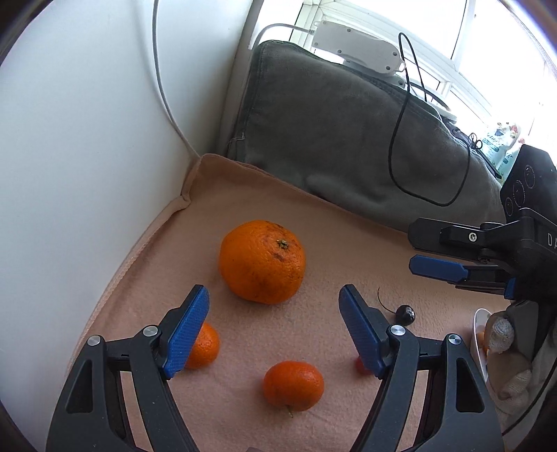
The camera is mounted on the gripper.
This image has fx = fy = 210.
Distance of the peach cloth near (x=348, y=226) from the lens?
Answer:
Estimated at 11.4 inches.
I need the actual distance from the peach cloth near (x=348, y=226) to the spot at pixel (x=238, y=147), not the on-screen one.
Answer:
7.3 inches or so.
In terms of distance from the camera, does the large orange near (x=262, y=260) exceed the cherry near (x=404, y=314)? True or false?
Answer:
false
